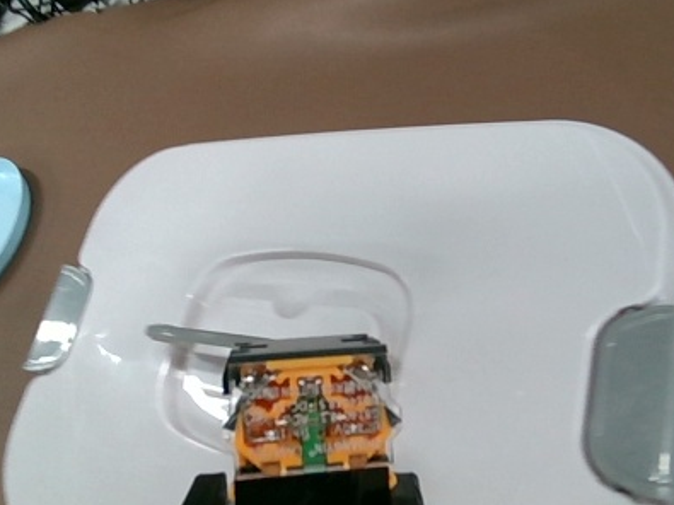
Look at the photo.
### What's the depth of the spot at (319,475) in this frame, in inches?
5.2 in.

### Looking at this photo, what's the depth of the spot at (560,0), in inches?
19.4 in.

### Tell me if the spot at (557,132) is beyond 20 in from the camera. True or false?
False.

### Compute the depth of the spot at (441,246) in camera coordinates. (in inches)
11.2 in.

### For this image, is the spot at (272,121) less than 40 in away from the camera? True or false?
True.

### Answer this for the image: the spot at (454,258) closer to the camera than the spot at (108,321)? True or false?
True.

